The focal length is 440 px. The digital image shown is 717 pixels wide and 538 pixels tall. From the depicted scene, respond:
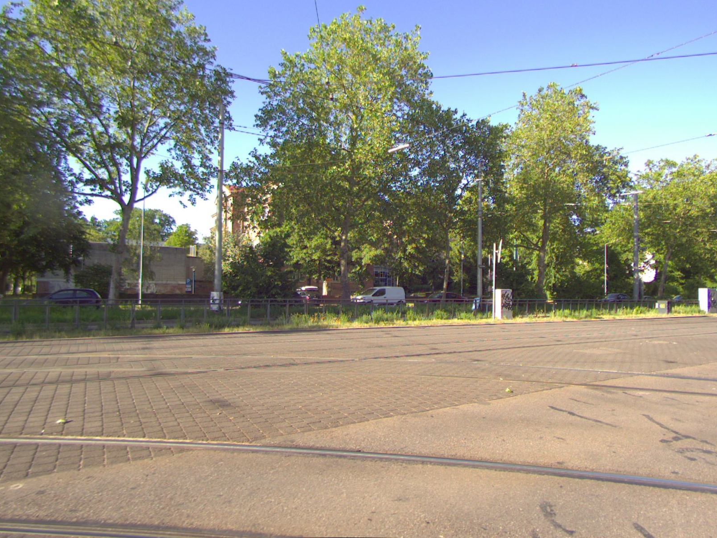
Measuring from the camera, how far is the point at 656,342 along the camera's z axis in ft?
38.3

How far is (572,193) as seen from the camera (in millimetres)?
36082

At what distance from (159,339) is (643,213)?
54.1 meters

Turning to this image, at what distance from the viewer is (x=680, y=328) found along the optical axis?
635 inches

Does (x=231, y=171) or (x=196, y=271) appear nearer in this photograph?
(x=231, y=171)

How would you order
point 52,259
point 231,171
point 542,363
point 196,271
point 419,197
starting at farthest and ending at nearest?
point 196,271 → point 52,259 → point 419,197 → point 231,171 → point 542,363

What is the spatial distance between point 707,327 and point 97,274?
125ft

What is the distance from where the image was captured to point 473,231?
3439 cm

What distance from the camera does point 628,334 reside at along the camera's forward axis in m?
13.9

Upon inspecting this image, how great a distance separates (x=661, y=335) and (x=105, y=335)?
15.6 metres

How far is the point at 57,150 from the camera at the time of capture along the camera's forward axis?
69.0 feet

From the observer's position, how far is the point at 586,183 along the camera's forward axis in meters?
35.9

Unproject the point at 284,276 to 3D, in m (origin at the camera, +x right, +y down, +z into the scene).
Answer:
(-4.24, 0.43, 25.14)

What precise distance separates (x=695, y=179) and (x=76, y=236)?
61.4m

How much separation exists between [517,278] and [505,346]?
87.7 feet

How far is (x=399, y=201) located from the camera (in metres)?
30.0

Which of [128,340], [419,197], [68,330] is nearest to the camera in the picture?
[128,340]

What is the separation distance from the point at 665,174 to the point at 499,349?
53156mm

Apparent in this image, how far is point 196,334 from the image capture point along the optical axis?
37.6ft

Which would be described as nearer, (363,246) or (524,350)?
(524,350)

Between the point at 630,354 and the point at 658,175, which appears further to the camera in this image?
the point at 658,175

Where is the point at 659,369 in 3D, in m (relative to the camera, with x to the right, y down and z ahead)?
(5.39, 1.74, 8.06)

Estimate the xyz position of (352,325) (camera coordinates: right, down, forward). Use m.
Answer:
(-0.20, 1.81, 14.67)
